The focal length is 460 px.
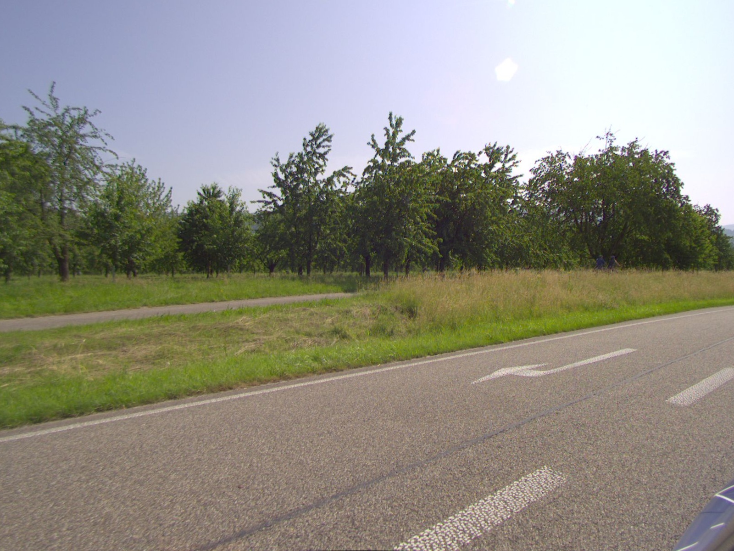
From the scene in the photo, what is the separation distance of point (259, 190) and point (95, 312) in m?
17.0

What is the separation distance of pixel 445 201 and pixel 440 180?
4.09 feet

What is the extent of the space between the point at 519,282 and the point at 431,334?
810cm

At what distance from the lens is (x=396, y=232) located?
22.6m

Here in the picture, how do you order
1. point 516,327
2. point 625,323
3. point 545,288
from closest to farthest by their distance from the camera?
point 516,327 → point 625,323 → point 545,288

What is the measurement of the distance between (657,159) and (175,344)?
3831cm

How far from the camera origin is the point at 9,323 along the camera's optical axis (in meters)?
10.7

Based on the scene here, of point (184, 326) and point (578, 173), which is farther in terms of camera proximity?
point (578, 173)

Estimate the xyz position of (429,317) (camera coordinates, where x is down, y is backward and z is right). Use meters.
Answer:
(1.06, -12.22, 1.67)

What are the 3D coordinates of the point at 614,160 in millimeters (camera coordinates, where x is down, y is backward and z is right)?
(-9032, -37187, 20234)

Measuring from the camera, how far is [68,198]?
23548 mm

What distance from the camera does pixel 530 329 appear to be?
1131 centimetres

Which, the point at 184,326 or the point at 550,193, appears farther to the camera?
the point at 550,193

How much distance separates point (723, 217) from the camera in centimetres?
6308

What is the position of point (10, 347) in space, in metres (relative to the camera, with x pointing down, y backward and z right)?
(1.19, -7.78, -6.12)

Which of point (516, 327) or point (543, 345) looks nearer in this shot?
point (543, 345)

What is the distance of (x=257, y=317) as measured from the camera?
1105cm

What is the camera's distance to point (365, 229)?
78.0ft

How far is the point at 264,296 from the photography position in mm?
16272

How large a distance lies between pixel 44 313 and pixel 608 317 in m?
16.5

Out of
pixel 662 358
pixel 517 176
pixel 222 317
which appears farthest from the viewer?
pixel 517 176

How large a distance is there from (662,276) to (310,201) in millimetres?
21564

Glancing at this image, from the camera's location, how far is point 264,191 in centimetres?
2821
